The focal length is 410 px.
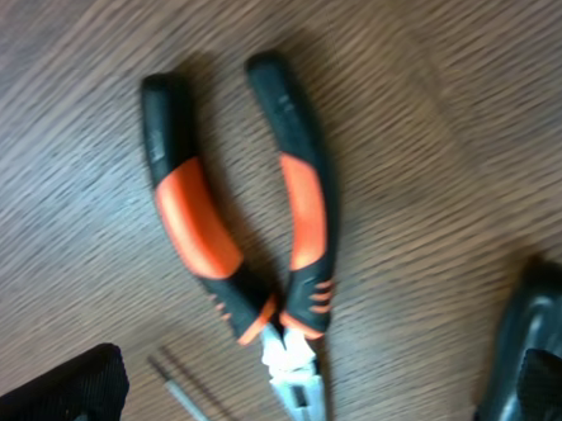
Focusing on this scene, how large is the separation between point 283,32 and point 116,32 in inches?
2.01

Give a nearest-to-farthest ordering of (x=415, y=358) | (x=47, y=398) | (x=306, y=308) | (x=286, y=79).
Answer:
(x=47, y=398), (x=286, y=79), (x=306, y=308), (x=415, y=358)

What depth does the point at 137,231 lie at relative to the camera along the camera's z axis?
0.511 feet

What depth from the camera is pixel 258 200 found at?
14.1 cm

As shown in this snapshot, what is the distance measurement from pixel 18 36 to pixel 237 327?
0.12 metres

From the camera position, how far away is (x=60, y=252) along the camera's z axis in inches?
6.61

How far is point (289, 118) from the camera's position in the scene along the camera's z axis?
11.1cm

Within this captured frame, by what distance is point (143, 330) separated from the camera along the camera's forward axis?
17.6 centimetres

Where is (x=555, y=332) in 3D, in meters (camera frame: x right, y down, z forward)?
(0.082, 0.037, 0.115)

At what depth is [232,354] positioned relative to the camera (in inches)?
6.75

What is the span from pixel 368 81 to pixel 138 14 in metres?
0.07

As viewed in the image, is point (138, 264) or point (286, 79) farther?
point (138, 264)

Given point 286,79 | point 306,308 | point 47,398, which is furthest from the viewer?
point 306,308

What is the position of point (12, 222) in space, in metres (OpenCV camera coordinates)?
(-0.102, 0.005, 0.166)

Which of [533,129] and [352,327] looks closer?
[533,129]

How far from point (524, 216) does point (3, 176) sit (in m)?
0.18

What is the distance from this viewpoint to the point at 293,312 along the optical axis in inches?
5.31

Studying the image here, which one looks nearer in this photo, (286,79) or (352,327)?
(286,79)

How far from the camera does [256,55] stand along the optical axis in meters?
0.11

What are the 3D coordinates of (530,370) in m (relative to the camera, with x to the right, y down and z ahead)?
(0.055, 0.035, 0.085)

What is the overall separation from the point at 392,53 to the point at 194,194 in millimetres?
70

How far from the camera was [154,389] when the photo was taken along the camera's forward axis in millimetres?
190

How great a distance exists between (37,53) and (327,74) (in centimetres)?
9.2
